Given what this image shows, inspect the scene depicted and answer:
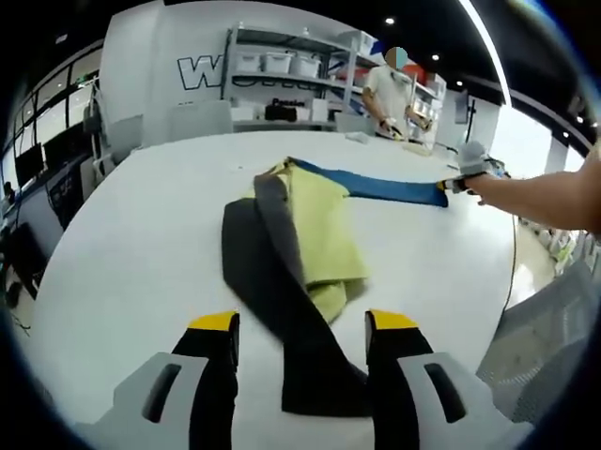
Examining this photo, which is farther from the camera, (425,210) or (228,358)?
(425,210)

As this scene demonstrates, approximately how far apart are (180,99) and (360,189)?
2.524m

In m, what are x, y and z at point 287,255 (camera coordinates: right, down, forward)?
(-0.017, 0.031, 0.198)

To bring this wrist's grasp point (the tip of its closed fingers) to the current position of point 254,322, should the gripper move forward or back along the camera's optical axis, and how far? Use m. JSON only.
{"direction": "forward", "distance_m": 0.038}

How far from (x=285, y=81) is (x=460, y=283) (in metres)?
2.873

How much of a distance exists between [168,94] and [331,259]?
8.793 ft

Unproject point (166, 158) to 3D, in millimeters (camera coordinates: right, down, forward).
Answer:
(-477, -227, 539)

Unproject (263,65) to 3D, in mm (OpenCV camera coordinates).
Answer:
(-441, -1690, 1577)

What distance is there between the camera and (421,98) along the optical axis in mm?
3087

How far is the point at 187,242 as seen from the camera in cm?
23.7

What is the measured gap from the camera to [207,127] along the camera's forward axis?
3.579 feet

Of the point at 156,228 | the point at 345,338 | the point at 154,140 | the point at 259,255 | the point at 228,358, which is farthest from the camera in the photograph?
the point at 154,140

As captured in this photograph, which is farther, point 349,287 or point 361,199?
point 361,199

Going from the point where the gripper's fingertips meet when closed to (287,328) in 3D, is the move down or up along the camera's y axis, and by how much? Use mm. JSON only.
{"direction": "down", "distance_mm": 38}

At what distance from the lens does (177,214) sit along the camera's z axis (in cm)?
28.7

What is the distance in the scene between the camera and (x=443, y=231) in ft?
1.079

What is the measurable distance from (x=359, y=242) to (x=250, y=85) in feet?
8.746

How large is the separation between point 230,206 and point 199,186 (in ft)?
0.573

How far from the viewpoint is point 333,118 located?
2.384m

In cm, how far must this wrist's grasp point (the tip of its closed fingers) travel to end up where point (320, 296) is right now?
5.7

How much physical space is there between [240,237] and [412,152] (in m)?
1.267

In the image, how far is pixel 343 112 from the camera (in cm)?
226.3

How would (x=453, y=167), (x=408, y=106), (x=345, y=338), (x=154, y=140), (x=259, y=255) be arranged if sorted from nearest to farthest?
(x=345, y=338), (x=259, y=255), (x=453, y=167), (x=408, y=106), (x=154, y=140)

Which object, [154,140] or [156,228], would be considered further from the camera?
[154,140]

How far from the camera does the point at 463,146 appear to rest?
12.61 inches

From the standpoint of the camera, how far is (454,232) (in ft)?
1.078

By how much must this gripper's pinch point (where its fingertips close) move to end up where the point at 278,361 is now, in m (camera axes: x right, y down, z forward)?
(-0.019, 0.061, 0.010)
